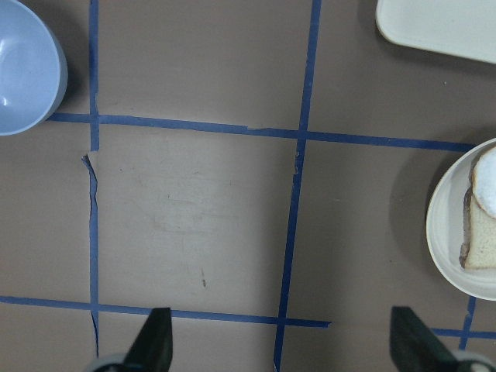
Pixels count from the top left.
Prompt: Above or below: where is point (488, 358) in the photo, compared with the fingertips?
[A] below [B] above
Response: [A]

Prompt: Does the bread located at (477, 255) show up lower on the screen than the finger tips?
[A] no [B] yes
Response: [A]

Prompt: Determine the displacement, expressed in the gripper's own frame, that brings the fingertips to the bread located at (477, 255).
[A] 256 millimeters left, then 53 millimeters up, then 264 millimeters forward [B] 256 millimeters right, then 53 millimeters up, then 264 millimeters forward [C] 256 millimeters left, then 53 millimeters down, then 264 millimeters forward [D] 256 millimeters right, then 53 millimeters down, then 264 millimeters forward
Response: [D]

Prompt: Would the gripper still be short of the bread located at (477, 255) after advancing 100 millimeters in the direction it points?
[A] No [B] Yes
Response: [B]

